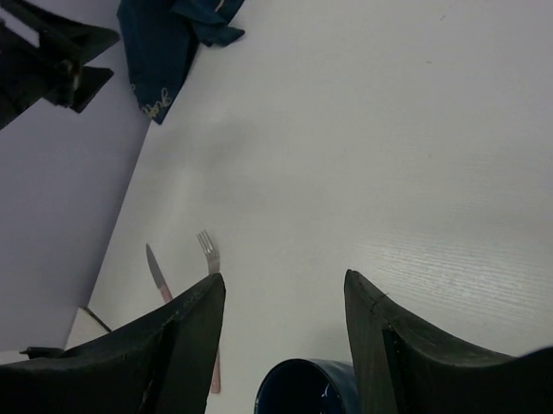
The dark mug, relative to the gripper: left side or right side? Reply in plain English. Right.
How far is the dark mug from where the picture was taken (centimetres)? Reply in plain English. Its depth is about 32cm.
